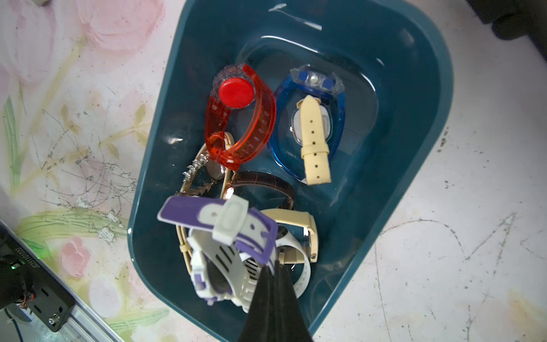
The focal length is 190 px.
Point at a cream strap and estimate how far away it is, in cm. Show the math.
Location: (313, 139)
Endpoints: (308, 95), (318, 184)
Span in pixels = sqrt((318 - 308)**2 + (184 - 95)**2) = 90 px
Actual span ~ 5.5 cm
Depth = focal length * actual span / span in pixels = 190 * 5.5 / 90 = 11.6 cm
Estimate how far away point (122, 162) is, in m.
0.232
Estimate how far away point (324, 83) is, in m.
0.133
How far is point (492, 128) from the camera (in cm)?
14.7
